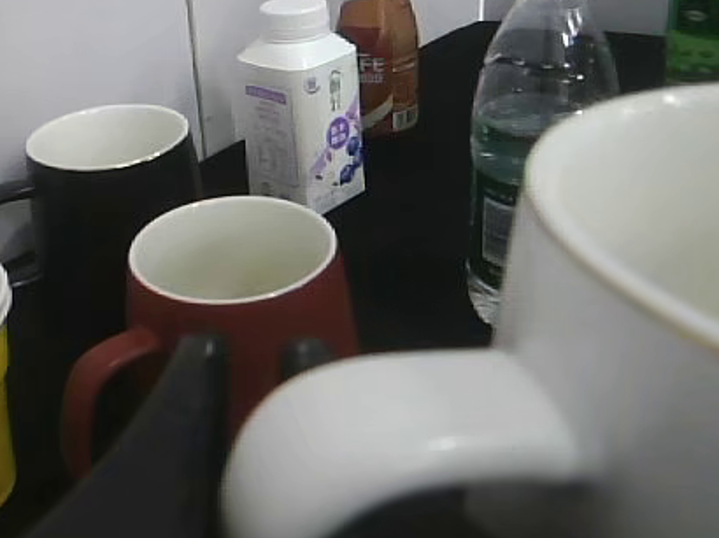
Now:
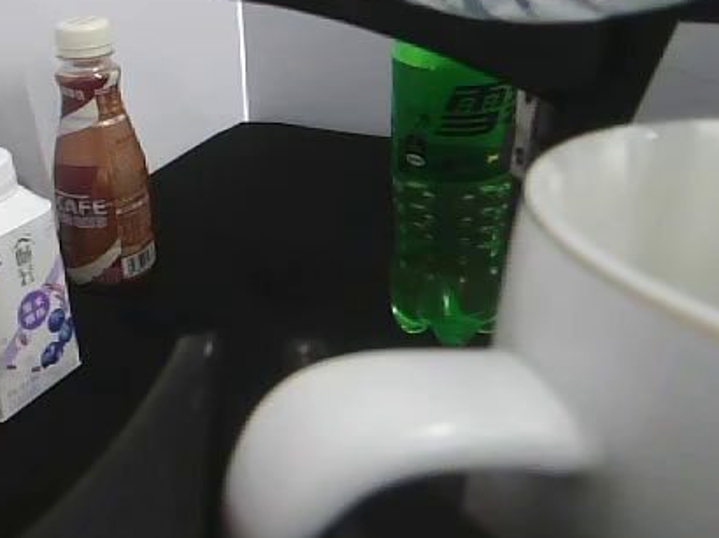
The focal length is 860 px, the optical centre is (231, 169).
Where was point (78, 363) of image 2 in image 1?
[363, 188]
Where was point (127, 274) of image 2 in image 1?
[395, 127]
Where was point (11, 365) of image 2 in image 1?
[319, 175]
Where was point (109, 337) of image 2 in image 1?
[385, 173]
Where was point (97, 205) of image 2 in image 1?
[376, 63]
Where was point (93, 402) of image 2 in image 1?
[382, 214]
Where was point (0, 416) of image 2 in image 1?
hidden
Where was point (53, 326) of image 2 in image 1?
[350, 150]
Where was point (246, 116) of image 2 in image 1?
[481, 17]
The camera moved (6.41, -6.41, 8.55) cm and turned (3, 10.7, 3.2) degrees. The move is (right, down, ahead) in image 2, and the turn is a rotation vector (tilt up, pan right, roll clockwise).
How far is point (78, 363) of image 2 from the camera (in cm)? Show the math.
Match in image 1: (363, 188)
Lens distortion: small
Without the rotation = (363, 188) rotated by (-3, -10.7, -3.2) degrees = (204, 230)
Parallax in y = 230 − 363 = -133 px
Pixels from centre = 230 − 169 = 61 px
Depth = (focal length × move down − pixels from centre × move ahead) / parallax = (860 × (-6.41) − 61 × 8.55) / (-133) = (-5512.6 − 521.55) / (-133) = -6034.15 / (-133) = 45.4 cm
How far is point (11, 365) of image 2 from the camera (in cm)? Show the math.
Match in image 1: (319, 175)
Lens distortion: small
Without the rotation = (319, 175) rotated by (-3, -10.7, -3.2) degrees = (159, 220)
Parallax in x = 159 − 11 = 148 px
Pixels from centre = 159 − 231 = -72 px
Depth = (focal length × move right − pixels from centre × move ahead) / parallax = (860 × 6.41 − (-72) × 8.55) / 148 = (5512.6 − (-615.6)) / 148 = 6128.2 / 148 = 41.4 cm
